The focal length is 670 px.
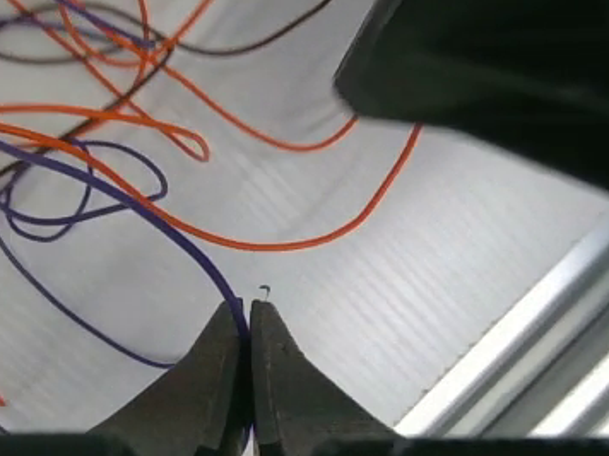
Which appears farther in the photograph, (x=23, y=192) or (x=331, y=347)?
(x=331, y=347)

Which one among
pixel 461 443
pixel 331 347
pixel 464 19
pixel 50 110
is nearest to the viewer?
pixel 461 443

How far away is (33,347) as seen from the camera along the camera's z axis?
0.230 m

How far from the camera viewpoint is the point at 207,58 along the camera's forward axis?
23.4 centimetres

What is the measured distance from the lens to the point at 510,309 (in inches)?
10.16

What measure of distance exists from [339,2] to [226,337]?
158mm

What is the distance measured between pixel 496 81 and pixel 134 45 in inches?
5.82

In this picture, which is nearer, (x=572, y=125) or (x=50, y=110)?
(x=572, y=125)

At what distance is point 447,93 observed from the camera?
5.17 inches

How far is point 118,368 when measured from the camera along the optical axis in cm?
23.6

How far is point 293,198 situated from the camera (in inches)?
9.53

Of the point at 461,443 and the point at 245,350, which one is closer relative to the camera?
the point at 461,443

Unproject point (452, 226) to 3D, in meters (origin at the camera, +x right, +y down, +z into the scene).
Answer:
(0.053, 0.000, 0.252)

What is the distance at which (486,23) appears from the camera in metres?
0.112

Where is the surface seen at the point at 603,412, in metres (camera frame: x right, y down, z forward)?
(0.113, 0.071, 0.265)

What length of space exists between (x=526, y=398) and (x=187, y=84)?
17.3cm

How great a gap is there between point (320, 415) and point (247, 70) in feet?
0.566

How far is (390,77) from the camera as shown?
136mm

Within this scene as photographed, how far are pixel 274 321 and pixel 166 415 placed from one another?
0.047 metres

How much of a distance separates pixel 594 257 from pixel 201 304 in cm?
14.9

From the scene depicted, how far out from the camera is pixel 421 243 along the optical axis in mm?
251

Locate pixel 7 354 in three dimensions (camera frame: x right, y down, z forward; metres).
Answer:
(-0.107, 0.045, 0.229)

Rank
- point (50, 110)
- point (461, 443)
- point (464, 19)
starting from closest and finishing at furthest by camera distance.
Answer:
point (461, 443)
point (464, 19)
point (50, 110)
